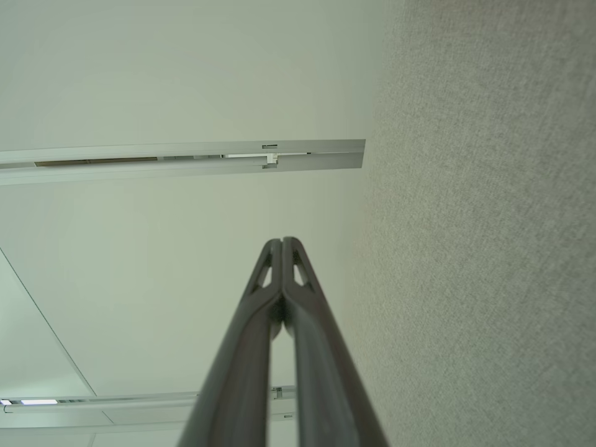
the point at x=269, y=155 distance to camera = 0.719 m
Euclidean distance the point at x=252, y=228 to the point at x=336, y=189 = 0.244 m
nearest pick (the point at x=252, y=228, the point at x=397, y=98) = the point at x=397, y=98
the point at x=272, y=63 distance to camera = 0.605 m
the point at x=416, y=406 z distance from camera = 0.274 m
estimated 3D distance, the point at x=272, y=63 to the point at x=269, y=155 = 0.198 m
